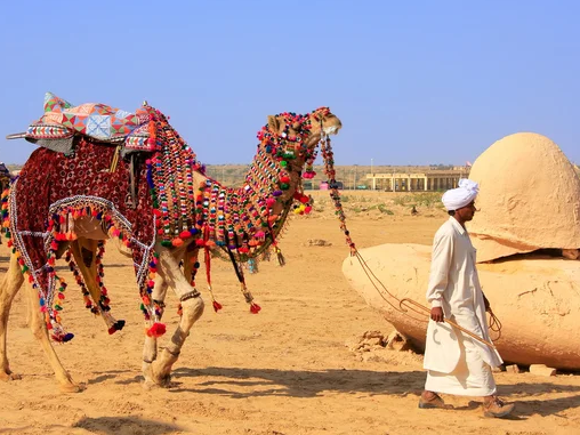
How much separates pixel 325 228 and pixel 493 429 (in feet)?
77.2

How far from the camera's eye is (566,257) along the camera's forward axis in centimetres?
918

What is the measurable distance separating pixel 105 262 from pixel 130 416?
1391 cm

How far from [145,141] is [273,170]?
4.21 ft

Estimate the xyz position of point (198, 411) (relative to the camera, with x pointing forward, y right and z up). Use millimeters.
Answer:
(7167, -769, -1624)

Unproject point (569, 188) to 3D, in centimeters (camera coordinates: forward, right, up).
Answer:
(928, 303, 31)

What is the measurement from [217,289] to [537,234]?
7.36m

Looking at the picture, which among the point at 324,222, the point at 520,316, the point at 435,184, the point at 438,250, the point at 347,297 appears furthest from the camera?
the point at 435,184

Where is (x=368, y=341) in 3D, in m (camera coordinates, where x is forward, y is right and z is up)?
(10.37, 0.95, -1.51)

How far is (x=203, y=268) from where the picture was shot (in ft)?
59.2

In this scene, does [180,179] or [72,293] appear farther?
[72,293]

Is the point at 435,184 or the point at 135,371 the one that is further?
the point at 435,184

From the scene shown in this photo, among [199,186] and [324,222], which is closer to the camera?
[199,186]

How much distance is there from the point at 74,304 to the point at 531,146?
7629 millimetres

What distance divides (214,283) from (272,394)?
8138mm

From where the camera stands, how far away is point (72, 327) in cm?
1149

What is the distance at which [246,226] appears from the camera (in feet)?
24.7

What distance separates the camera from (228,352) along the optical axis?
1004cm

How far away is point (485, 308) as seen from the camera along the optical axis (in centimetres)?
753

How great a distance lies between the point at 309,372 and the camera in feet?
29.3

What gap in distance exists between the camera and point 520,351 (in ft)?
28.6

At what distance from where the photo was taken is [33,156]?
332 inches

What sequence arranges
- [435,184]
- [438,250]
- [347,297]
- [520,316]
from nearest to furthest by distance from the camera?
1. [438,250]
2. [520,316]
3. [347,297]
4. [435,184]
